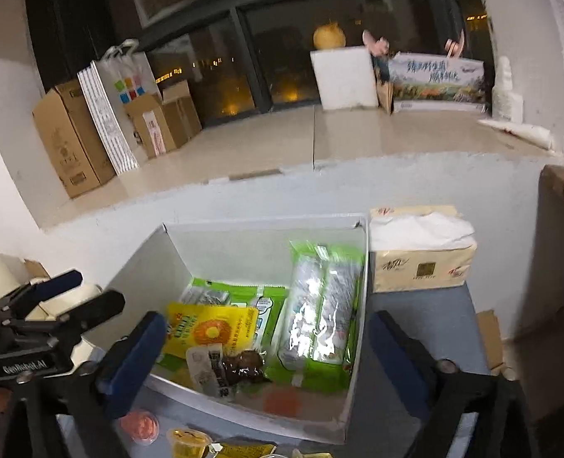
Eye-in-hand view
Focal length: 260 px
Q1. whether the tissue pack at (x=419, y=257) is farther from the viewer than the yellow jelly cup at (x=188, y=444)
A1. Yes.

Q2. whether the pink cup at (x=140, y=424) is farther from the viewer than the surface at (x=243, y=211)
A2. No.

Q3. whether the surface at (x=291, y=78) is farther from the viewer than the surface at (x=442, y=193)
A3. Yes.

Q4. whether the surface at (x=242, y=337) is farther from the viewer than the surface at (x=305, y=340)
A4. Yes.

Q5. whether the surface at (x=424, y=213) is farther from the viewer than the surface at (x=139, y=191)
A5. No.

